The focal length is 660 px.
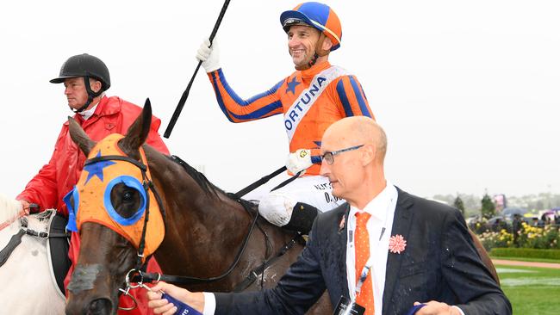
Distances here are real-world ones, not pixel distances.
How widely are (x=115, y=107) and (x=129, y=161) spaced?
1.73 metres

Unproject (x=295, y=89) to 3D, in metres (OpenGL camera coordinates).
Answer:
(0.11, 0.49, -4.75)

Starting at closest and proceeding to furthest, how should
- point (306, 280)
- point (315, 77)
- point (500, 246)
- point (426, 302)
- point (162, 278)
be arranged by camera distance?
1. point (426, 302)
2. point (306, 280)
3. point (162, 278)
4. point (315, 77)
5. point (500, 246)

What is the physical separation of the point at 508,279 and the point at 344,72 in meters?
15.9

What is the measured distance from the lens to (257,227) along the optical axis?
4250 millimetres

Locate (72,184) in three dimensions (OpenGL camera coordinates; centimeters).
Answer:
(-156, -20, -496)

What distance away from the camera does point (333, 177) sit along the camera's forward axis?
2.68 m

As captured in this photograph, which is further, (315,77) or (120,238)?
(315,77)

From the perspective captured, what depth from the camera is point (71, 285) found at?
9.94ft

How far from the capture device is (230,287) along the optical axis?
13.2 feet

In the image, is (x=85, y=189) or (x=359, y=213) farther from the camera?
(x=85, y=189)

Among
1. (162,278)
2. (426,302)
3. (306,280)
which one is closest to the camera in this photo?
(426,302)

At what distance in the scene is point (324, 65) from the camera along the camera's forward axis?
4.62 m

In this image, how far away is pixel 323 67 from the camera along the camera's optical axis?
462 centimetres

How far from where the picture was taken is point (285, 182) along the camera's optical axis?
452 cm

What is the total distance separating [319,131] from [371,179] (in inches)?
73.7

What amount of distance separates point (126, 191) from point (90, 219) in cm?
25

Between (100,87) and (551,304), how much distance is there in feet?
36.9

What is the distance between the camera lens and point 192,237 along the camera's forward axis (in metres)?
3.88

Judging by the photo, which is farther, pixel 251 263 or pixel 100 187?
pixel 251 263

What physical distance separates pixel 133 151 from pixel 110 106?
1.63m

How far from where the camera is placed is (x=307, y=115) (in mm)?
4559

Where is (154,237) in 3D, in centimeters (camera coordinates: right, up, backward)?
(-65, -42, -343)
